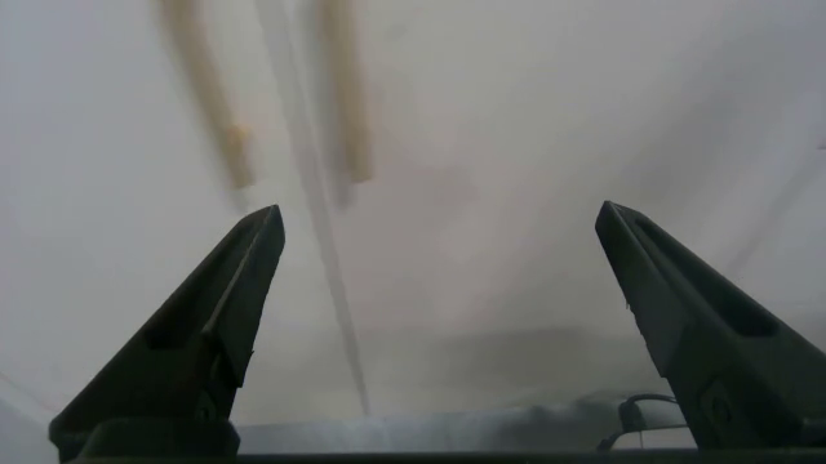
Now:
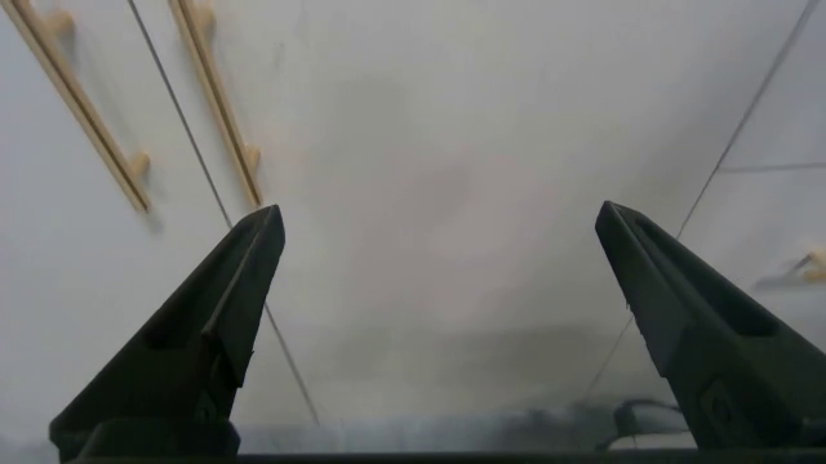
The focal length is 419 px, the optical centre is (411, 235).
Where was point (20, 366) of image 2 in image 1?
[29, 361]
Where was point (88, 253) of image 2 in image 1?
[120, 237]
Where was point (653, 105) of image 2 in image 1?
[704, 91]
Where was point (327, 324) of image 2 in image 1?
[356, 315]
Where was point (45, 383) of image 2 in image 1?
[54, 379]
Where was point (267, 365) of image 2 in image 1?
[289, 359]
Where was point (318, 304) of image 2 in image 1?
[350, 294]
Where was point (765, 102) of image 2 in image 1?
[808, 91]
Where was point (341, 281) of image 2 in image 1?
[377, 269]
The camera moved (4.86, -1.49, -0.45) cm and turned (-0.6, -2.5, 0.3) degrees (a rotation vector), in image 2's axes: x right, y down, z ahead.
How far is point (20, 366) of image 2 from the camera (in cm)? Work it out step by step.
Match in image 1: (29, 361)
Lens distortion: too large to triangulate
Depth by eye: about 42.5 cm
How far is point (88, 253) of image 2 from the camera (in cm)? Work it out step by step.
Match in image 1: (120, 237)
Lens distortion: small
Without the rotation = (120, 237) rotated by (0.6, 2.5, -0.3) degrees = (146, 234)
Shift in x = 146 - 88 = 58 px
Pixels from centre = 146 - 411 = -265 px
Depth = (focal length * move right - pixels from centre * move ahead) / shift = (419 * 4.86 - (-265) * (-0.45)) / 58 = (2036.34 - 119.25) / 58 = 1917.09 / 58 = 33.1 cm
